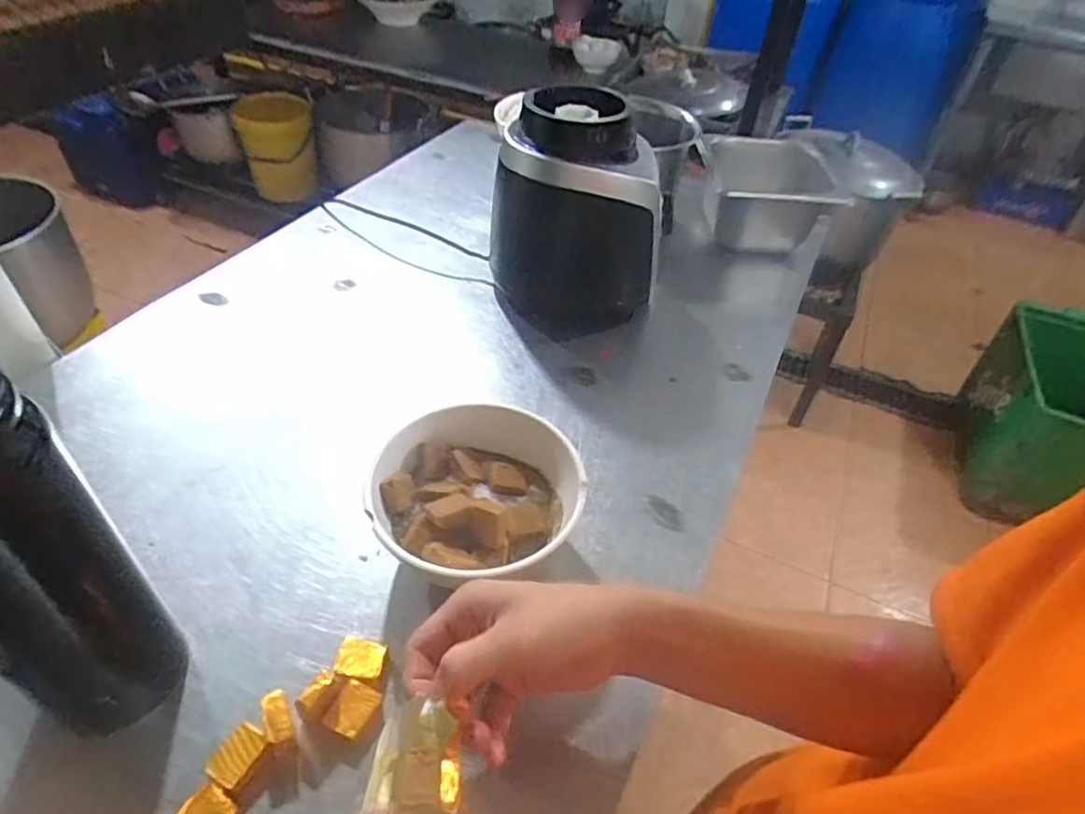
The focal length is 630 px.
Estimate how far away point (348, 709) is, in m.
0.380
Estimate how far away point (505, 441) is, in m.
0.437
